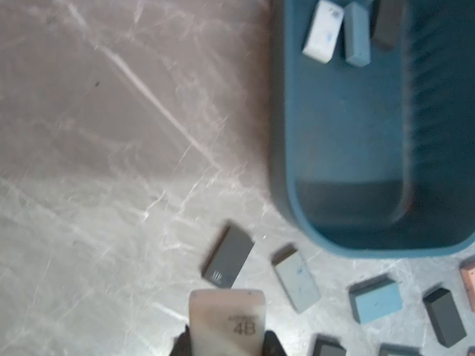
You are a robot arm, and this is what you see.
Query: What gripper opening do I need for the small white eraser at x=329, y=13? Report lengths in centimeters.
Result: About 2.6cm across.
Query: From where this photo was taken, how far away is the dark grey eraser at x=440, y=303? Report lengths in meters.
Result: The camera is 0.251m from the dark grey eraser at x=440, y=303.
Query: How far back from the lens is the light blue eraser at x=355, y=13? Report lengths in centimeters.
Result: Looks like 23.3cm.
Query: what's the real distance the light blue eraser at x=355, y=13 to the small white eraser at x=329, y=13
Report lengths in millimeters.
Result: About 23mm apart.
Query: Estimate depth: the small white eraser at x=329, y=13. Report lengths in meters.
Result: 0.233m from the camera.
